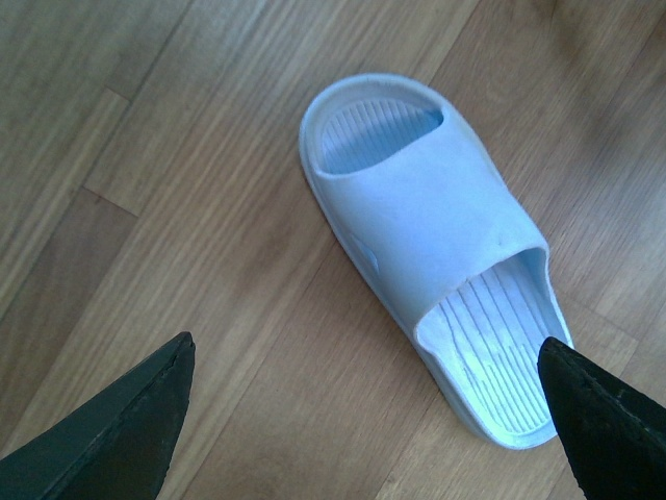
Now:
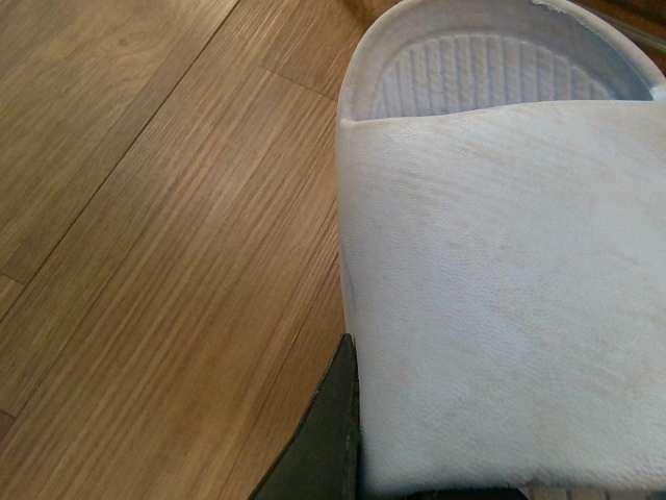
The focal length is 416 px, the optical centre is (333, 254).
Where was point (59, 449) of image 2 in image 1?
[176, 246]
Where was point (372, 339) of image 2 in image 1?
moved
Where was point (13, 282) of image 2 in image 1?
[118, 96]
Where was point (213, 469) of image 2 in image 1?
[300, 274]
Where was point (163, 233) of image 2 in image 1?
[256, 60]
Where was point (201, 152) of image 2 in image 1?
out of view
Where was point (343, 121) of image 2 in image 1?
moved
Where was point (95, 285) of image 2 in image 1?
[194, 107]
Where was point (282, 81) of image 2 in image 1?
out of view
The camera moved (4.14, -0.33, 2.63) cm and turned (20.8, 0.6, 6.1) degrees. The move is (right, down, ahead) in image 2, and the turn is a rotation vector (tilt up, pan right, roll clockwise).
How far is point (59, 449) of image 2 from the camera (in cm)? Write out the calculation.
Same point in image 1: (176, 246)
Lens distortion: small
Corrected for the turn = (176, 246) rotated by (-20.8, -0.6, -6.1) degrees = (168, 422)
Parallax in x = 168 - 59 = 109 px
Pixels from centre = 168 - 333 = -165 px
Depth = (focal length * move right - pixels from centre * move ahead) / parallax = (416 * 4.14 - (-165) * 2.63) / 109 = (1722.24 - (-433.95)) / 109 = 2156.19 / 109 = 19.8 cm
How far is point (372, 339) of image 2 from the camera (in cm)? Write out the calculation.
Same point in image 1: it moved, so can't triangulate
Depth ~ 7.3 cm
